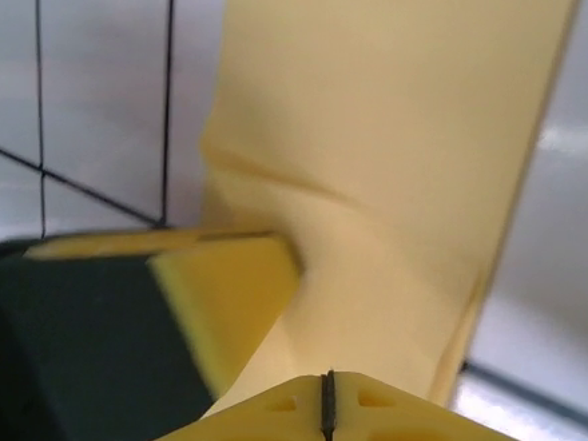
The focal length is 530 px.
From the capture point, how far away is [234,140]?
0.514ft

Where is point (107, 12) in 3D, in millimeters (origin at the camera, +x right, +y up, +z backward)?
(-68, 77, -195)

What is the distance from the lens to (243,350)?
124 mm

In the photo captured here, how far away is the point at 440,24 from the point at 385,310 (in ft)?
0.218

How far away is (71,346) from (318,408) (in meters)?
0.061

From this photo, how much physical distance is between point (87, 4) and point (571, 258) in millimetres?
192

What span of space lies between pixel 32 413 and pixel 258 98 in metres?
0.094

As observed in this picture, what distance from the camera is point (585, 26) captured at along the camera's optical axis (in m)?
0.089

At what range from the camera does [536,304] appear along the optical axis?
0.337 feet

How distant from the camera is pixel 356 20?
0.398 feet

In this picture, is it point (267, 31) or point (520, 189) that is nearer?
point (520, 189)

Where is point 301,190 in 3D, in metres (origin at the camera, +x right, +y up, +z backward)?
(0.002, 0.008, -0.141)

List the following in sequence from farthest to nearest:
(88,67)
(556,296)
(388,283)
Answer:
(88,67) → (388,283) → (556,296)

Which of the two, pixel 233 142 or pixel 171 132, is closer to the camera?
pixel 233 142

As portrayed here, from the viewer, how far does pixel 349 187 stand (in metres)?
0.130

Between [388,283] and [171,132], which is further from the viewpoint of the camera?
[171,132]

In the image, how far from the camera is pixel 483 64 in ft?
0.337

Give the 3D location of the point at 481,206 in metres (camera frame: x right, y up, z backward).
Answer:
(0.039, 0.003, -0.107)

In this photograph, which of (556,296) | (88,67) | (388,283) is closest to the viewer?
(556,296)

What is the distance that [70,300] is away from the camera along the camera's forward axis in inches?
4.38

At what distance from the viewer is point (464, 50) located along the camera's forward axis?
0.105m

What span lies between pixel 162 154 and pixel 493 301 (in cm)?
12.1
